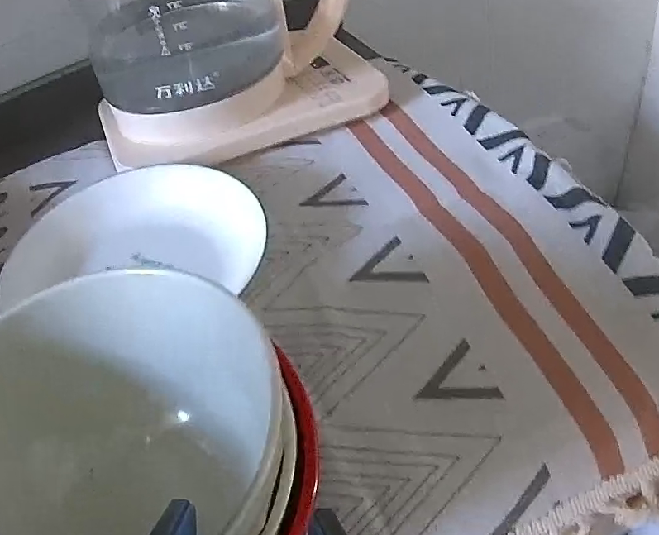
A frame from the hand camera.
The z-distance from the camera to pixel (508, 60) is 81.1 centimeters.
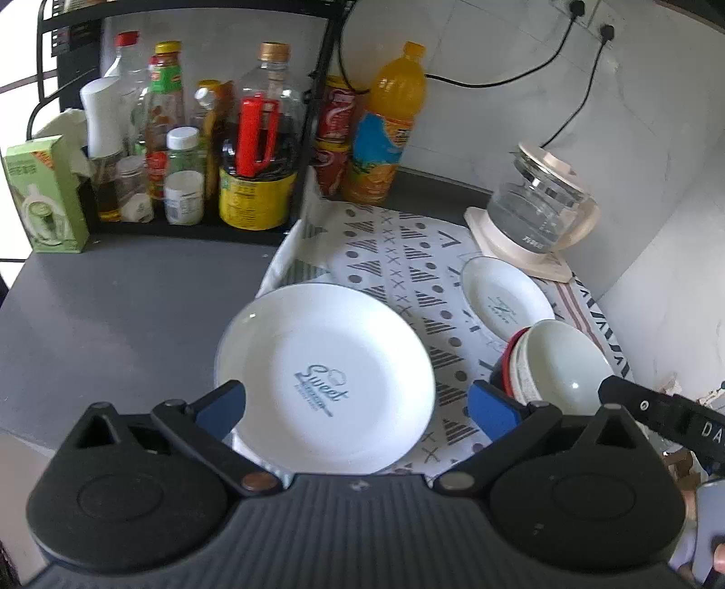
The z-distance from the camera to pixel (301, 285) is 36.2 centimeters.
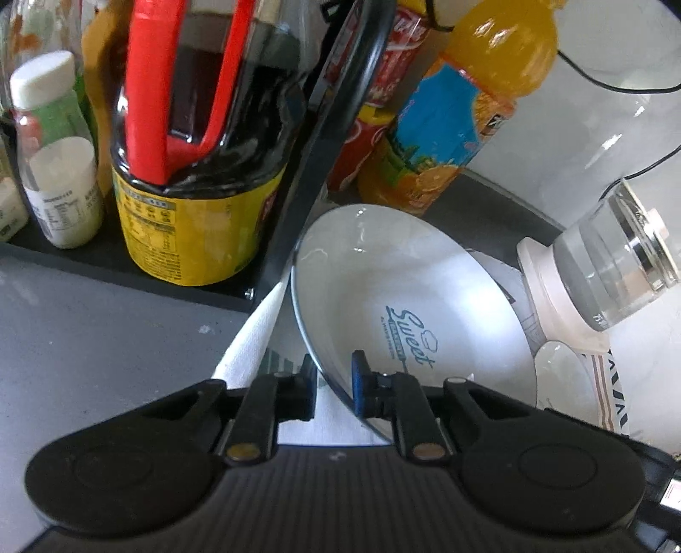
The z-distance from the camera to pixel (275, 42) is 9.7 centimeters.
